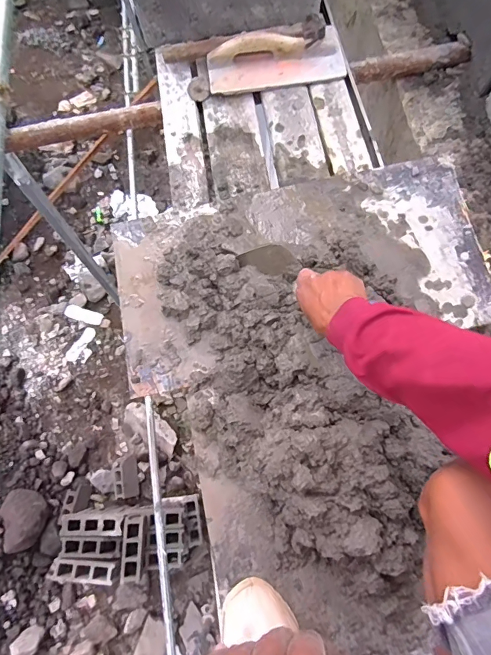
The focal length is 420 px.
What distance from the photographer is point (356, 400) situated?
671mm

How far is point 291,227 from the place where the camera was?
0.83 m

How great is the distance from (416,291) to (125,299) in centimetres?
55.7

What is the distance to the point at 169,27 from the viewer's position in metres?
0.98

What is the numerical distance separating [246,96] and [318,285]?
631 mm

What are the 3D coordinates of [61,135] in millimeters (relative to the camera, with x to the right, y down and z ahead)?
(-468, -488, 1055)

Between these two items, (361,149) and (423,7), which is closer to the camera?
(361,149)

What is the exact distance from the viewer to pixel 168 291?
2.633 ft

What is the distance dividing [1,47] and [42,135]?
276 millimetres

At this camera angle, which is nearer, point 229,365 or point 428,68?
point 229,365

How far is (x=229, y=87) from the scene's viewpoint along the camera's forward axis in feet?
3.15

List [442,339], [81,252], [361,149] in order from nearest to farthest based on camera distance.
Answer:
[442,339] → [361,149] → [81,252]

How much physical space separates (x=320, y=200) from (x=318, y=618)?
2.418ft

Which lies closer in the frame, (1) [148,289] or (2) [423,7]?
(1) [148,289]

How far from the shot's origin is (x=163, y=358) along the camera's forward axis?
2.552 feet

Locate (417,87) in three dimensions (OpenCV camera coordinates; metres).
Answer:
(0.445, -0.621, 1.079)

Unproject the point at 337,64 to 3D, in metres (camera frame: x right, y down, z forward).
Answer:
(0.212, -0.606, 0.957)

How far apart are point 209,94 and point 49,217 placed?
0.80 m

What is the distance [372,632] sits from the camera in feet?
2.07

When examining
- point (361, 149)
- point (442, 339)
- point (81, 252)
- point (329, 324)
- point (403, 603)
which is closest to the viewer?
point (442, 339)

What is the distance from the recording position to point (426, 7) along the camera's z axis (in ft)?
3.81

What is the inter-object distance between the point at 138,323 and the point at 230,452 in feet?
0.99

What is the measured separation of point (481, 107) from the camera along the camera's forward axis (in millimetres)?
1020
